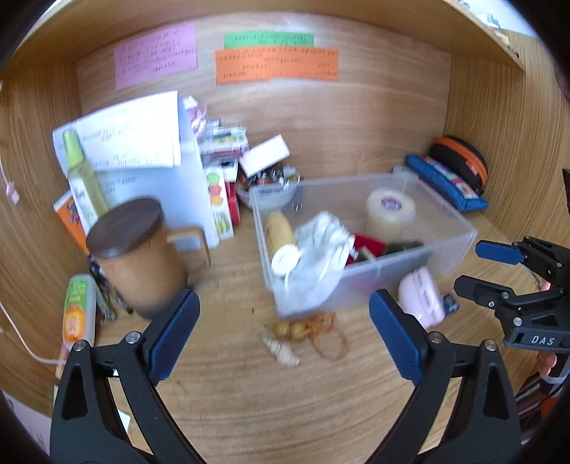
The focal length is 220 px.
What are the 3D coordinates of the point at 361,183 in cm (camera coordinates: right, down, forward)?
(11.2, -7.1, 30.3)

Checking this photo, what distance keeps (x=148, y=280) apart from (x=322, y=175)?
0.362 metres

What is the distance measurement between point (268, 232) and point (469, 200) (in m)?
0.376

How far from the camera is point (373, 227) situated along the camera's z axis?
0.264 metres

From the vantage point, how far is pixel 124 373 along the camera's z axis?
43 millimetres

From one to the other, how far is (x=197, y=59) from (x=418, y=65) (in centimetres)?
43.6

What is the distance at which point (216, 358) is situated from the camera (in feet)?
0.590

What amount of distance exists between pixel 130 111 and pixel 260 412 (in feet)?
0.974

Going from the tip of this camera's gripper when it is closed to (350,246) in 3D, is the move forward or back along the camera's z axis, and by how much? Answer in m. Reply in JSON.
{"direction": "forward", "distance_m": 0.074}

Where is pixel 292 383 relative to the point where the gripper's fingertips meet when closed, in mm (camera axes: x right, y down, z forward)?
(7, 100, 32)

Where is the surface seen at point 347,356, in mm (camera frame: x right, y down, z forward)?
(60, 119, 180)

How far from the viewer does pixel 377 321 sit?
3.83 inches

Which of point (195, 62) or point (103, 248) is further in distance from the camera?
point (195, 62)

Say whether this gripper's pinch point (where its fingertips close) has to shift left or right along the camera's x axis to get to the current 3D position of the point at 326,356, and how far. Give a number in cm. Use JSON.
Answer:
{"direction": "right", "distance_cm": 4.0}

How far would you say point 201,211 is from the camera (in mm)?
275

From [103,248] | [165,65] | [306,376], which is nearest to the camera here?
[103,248]

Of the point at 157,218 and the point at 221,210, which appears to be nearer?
the point at 157,218

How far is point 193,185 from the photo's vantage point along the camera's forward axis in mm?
251

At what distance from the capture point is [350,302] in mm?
214

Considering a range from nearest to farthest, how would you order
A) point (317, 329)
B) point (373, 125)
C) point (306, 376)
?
point (306, 376)
point (317, 329)
point (373, 125)

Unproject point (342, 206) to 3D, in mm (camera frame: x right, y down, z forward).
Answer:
(87, -38, 324)

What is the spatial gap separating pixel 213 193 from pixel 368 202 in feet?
0.658

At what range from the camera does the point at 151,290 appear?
0.177 m

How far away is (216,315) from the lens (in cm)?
21.9

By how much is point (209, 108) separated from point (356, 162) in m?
0.305

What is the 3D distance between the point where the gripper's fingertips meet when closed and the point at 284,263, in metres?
0.091

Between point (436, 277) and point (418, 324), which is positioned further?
point (436, 277)
